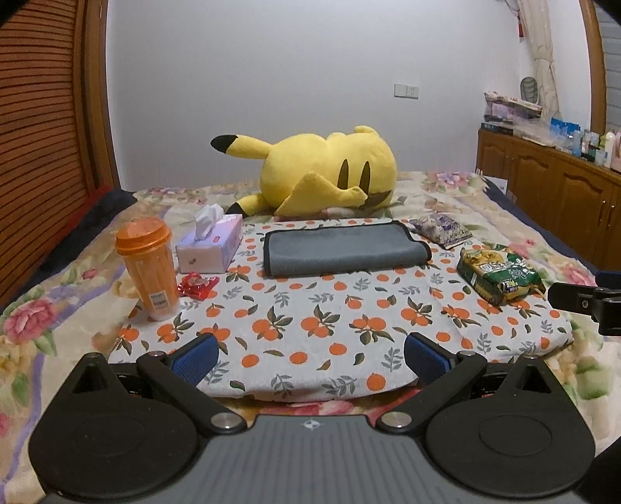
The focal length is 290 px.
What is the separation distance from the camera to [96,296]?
16.77 inches

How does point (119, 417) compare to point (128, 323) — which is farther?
point (128, 323)

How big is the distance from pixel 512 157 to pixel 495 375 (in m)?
1.882

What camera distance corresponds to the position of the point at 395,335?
350 millimetres

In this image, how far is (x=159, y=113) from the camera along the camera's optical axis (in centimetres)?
145.7

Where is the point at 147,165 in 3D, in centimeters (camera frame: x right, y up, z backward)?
(-111.3, 69.3, -162.4)

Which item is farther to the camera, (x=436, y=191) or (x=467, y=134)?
(x=467, y=134)

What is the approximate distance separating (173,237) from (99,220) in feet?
0.907

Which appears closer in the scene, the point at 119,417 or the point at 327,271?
the point at 119,417

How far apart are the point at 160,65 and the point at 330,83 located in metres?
1.093

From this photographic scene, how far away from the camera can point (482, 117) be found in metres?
1.611

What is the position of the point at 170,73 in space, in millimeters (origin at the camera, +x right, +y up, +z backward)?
(-894, 1220, -1334)

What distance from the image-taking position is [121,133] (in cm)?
147.4

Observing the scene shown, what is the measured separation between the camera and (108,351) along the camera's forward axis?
1.113 ft

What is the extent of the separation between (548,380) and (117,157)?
2.216 m

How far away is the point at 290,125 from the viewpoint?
161.7 centimetres

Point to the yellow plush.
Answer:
[322, 175]

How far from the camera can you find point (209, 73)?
1.382m

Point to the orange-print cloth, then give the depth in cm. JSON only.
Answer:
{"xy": [329, 321], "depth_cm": 38.1}
